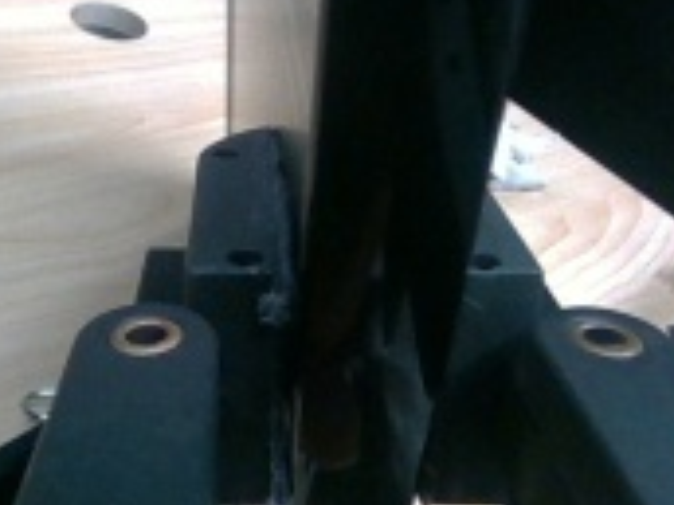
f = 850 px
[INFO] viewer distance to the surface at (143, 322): 7.6 cm
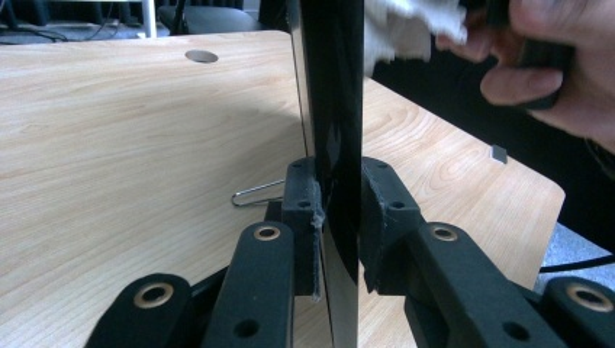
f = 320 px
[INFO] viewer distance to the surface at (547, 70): 16.0 cm
